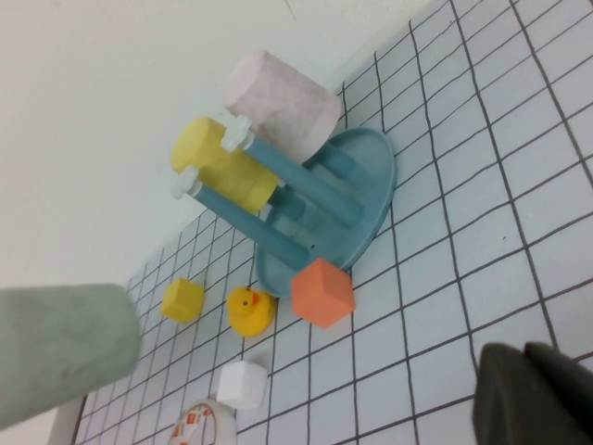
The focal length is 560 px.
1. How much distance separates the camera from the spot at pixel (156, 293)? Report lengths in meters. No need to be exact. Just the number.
0.72
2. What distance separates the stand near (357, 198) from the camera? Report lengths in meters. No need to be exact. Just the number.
0.48
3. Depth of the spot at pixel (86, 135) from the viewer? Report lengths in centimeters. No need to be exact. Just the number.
65
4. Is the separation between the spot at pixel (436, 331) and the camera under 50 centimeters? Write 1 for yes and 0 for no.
1
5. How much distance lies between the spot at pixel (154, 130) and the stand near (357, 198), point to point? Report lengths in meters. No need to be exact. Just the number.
0.28
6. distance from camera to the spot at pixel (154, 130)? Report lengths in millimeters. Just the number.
645
